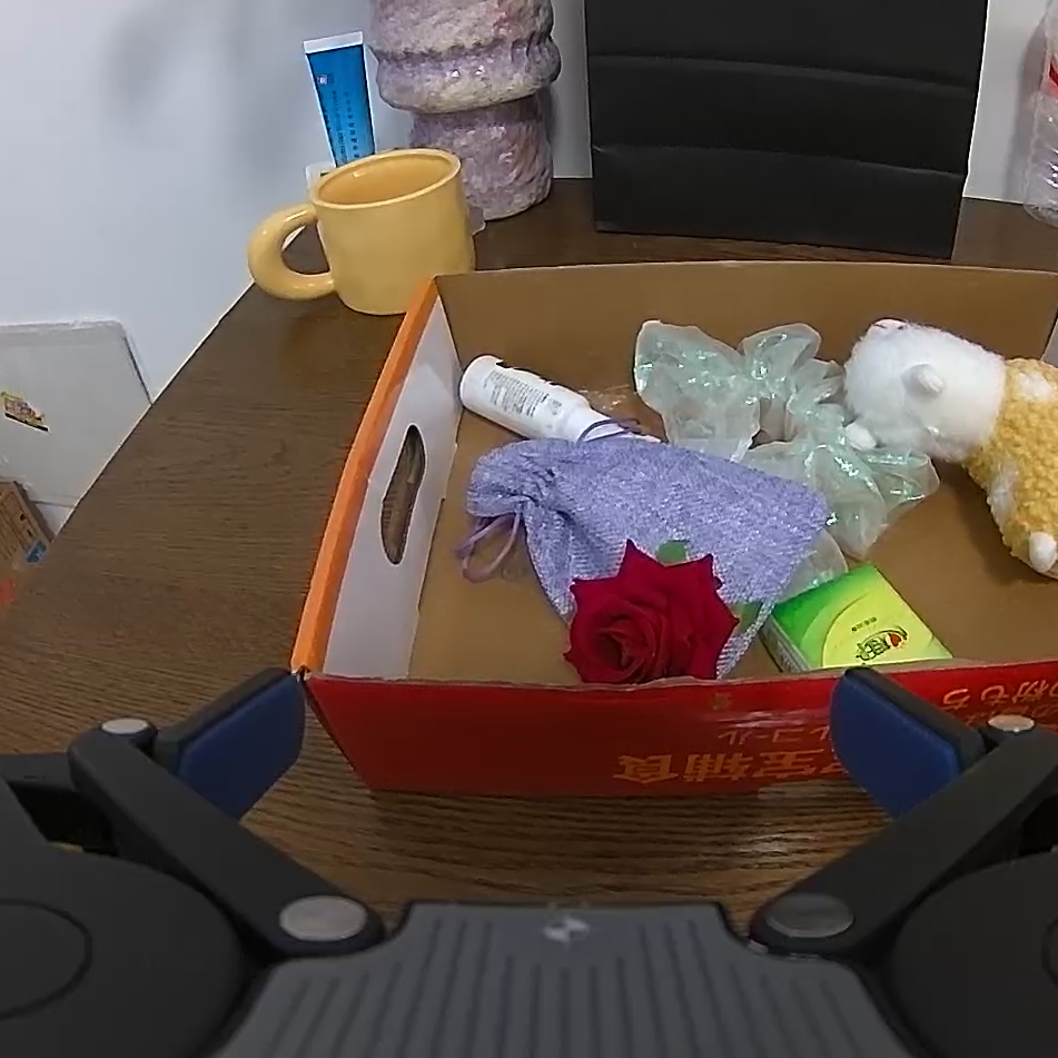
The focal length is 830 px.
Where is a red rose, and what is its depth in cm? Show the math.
Location: (653, 620)
Opposite edges: (575, 609), (738, 625)
Span in pixels = √((738 − 575)² + (625 − 609)²) = 164 px
Physical span ≈ 5.3 cm
Distance from the camera = focal length × physical span / span in pixels = 830 × 5.3 / 164 = 26.8 cm
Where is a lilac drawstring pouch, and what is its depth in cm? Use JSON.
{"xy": [579, 500], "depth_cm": 31.1}
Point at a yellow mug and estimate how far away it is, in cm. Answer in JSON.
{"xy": [387, 214], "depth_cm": 46.2}
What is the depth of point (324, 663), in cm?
23.2
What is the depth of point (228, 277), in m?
0.81
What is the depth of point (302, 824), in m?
0.26
